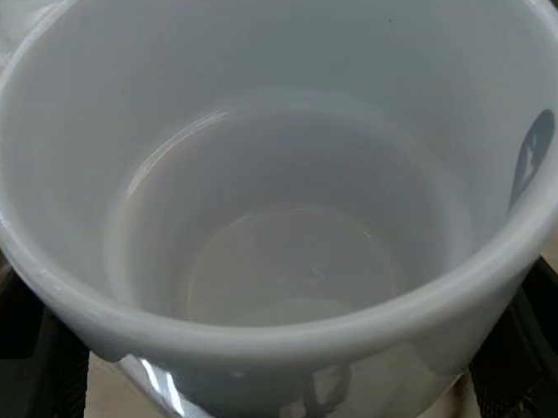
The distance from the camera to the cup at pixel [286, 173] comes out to 13.0 cm.
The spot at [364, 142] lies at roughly 12.4 cm from the camera.
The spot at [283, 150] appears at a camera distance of 12.7 cm.
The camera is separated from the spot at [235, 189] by 13.0 cm.
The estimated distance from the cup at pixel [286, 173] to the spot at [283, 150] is 0.6 cm.
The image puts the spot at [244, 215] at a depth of 13.5 cm.
